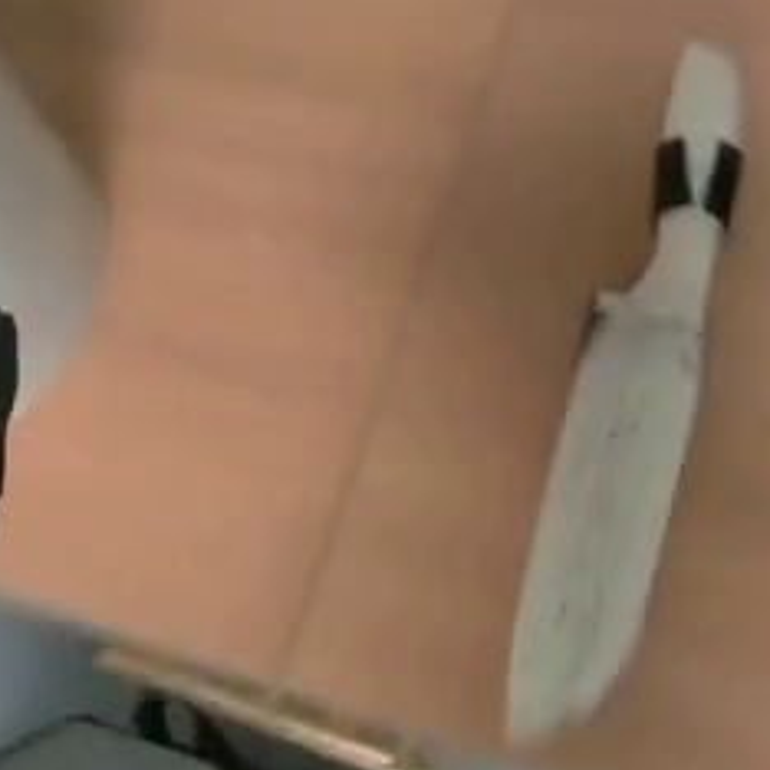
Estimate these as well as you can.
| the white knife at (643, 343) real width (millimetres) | 41 |
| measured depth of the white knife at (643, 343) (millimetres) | 376 |
